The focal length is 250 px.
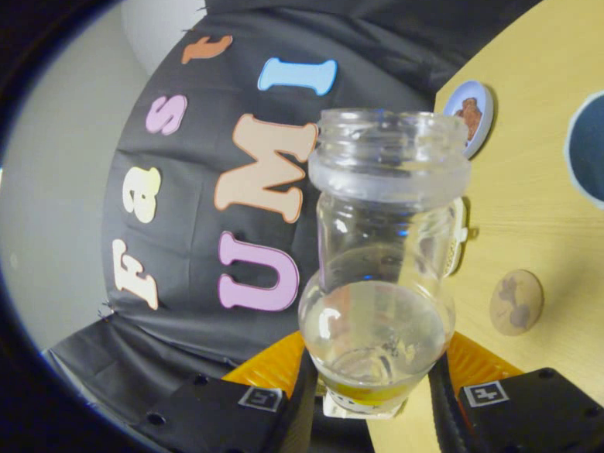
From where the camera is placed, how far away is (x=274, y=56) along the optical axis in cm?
79.7

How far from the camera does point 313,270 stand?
2.705 feet

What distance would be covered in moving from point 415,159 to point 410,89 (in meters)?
0.879

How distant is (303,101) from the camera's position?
30.97 inches

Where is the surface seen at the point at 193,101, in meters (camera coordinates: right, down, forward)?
(-0.502, -0.578, 0.880)

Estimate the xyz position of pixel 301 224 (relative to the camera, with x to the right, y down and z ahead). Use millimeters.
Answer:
(-2, -9, 815)

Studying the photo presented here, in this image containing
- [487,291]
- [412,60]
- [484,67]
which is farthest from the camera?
[412,60]

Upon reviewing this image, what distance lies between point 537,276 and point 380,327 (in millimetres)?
239

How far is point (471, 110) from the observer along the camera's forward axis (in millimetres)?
377

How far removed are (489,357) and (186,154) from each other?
41.65 inches

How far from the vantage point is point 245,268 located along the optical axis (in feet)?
2.856

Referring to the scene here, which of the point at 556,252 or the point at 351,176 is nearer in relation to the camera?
the point at 351,176

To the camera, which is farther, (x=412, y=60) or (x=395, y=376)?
(x=412, y=60)

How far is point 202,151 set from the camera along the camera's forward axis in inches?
34.43

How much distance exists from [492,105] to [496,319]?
1.392 ft

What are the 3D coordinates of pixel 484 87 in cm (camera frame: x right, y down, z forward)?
(32.7, -32.3, 32.7)

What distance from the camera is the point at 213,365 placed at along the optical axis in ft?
2.802

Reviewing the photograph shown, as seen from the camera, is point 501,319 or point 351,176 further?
point 501,319

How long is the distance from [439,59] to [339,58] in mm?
375

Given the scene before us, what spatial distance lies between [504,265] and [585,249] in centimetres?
13.6

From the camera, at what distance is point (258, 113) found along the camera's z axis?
32.28 inches

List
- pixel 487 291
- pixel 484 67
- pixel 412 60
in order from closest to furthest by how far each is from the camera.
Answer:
pixel 487 291
pixel 484 67
pixel 412 60

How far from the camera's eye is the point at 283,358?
0.345ft
